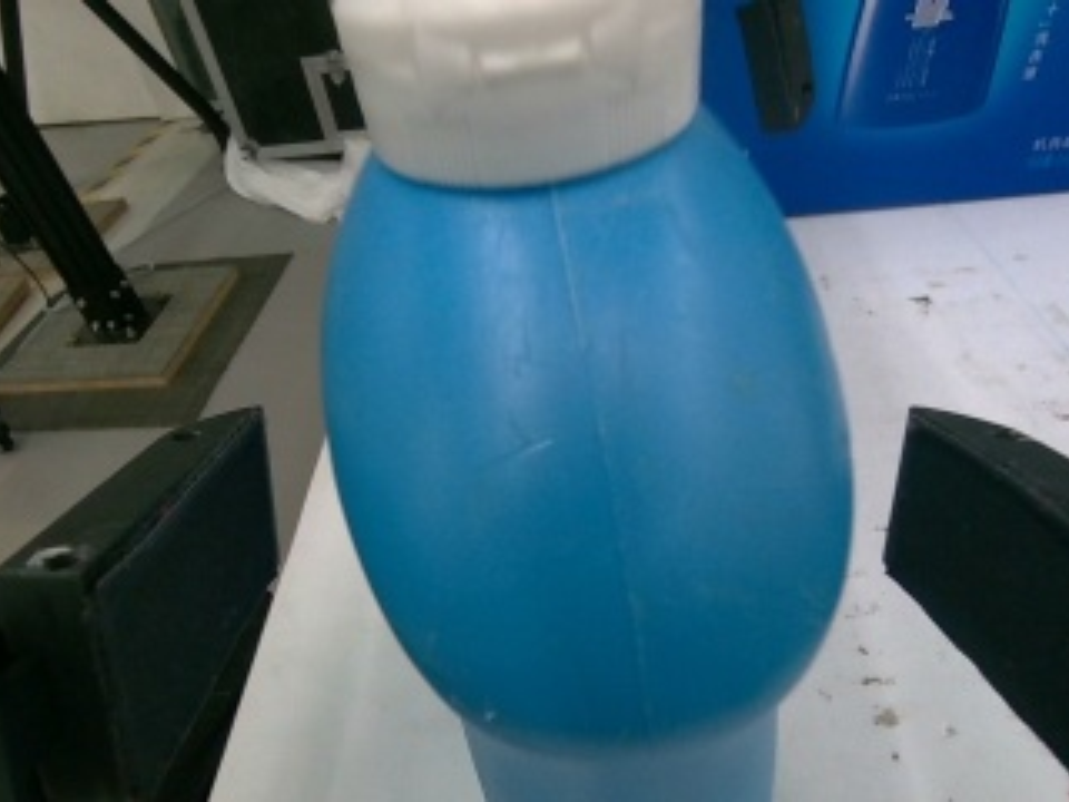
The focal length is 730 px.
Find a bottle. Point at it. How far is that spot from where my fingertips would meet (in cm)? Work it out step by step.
Where the fingertips would meet: pixel (573, 442), depth ~ 11.2 cm
Bottle: pixel (589, 429), depth ~ 5.9 cm
Ahead = object depth - fingertip depth = 5.9 - 11.2 = -5.3 cm
Right of the fingertips ~ -0.3 cm
Down from the fingertips ~ -0.4 cm
Total distance = sqrt(ahead**2 + right**2 + down**2) = sqrt((-5.3)**2 + (-0.3)**2 + (-0.4)**2) = 5.3 cm
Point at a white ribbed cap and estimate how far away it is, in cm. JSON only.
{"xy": [519, 91], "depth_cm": 5.8}
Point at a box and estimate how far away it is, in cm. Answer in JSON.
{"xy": [893, 101], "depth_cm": 33.5}
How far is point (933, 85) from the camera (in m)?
0.33
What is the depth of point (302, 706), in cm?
21.7
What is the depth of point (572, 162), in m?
0.06
